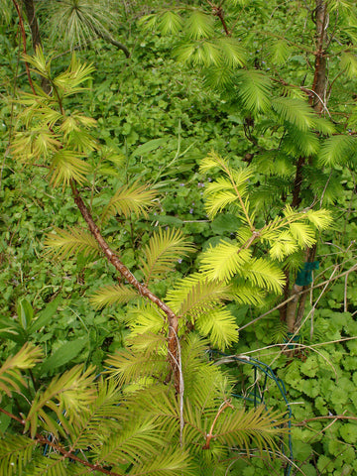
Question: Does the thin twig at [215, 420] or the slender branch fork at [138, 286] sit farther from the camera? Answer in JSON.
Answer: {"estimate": "slender branch fork"}

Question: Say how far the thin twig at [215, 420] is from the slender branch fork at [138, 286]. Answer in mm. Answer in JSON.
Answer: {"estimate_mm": 215}

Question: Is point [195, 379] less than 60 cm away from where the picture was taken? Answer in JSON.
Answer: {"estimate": false}

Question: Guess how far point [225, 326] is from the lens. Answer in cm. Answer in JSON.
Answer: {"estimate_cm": 77.2}

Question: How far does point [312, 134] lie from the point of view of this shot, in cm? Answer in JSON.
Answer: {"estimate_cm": 97.7}

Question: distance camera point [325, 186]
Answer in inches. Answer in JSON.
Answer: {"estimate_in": 40.5}

